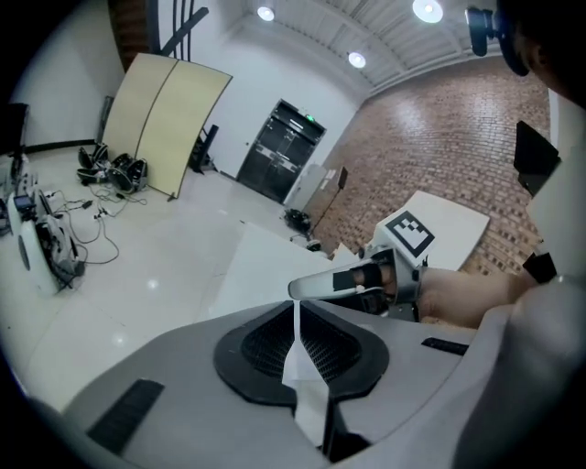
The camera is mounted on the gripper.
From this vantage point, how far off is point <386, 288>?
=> 5.5 inches
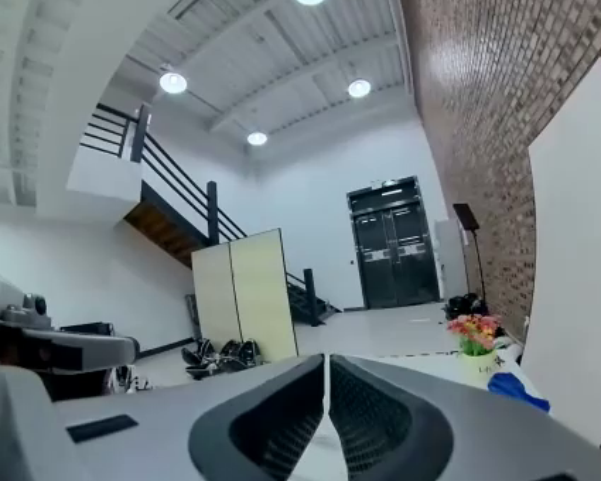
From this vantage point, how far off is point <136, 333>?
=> 133.2 inches
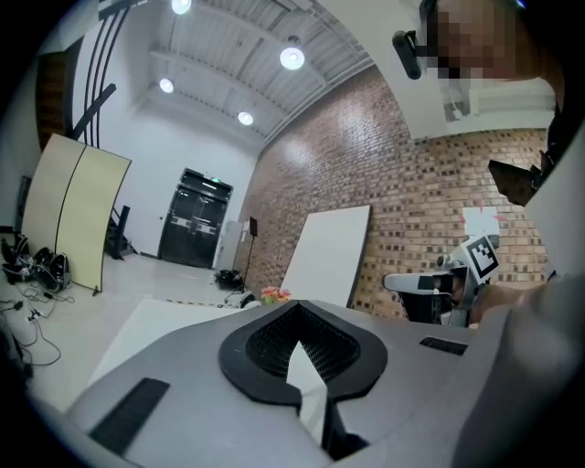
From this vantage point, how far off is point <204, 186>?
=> 174.5 inches
